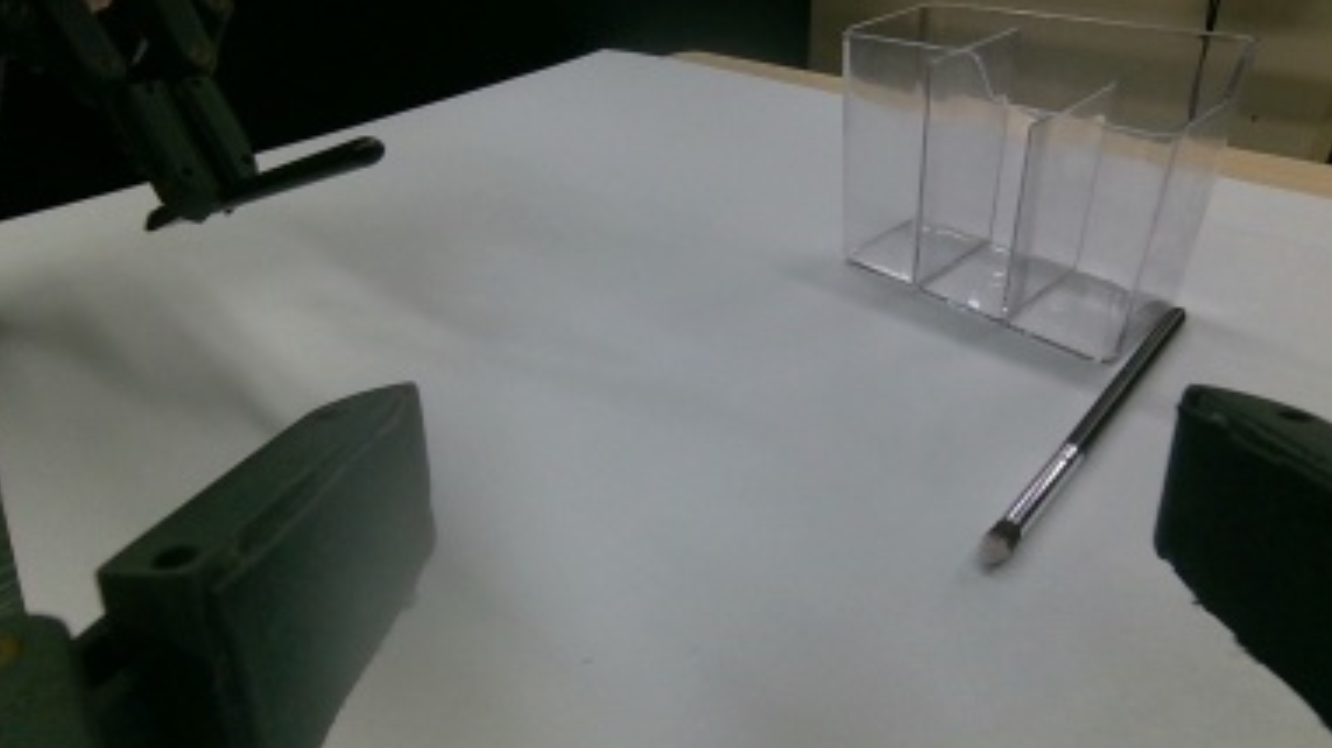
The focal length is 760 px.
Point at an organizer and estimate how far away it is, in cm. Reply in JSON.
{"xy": [1040, 124], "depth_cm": 24.5}
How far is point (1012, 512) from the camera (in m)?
0.213
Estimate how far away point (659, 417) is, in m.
0.267
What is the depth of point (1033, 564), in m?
0.203
